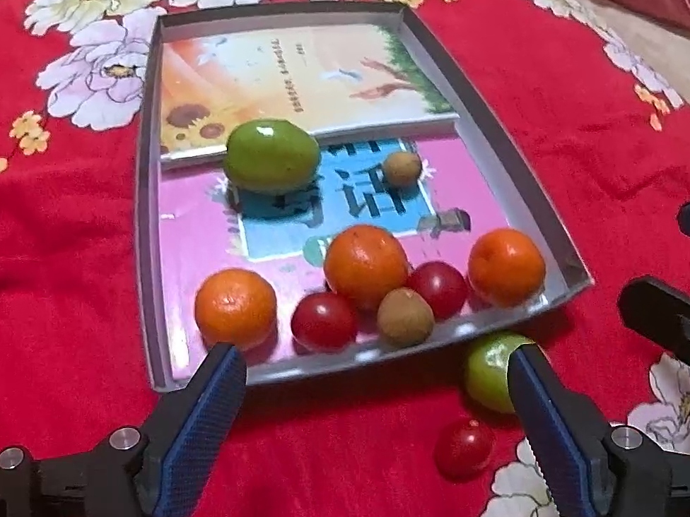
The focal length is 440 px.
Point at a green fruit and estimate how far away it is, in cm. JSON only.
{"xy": [269, 155], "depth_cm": 22.0}
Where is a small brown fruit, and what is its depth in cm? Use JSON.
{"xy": [407, 320], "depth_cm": 18.3}
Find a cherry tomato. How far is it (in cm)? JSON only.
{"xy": [438, 282], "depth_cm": 20.4}
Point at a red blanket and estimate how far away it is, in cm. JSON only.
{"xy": [22, 240], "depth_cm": 19.8}
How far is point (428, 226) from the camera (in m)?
0.257
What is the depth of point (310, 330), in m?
0.186
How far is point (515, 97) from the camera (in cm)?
34.4
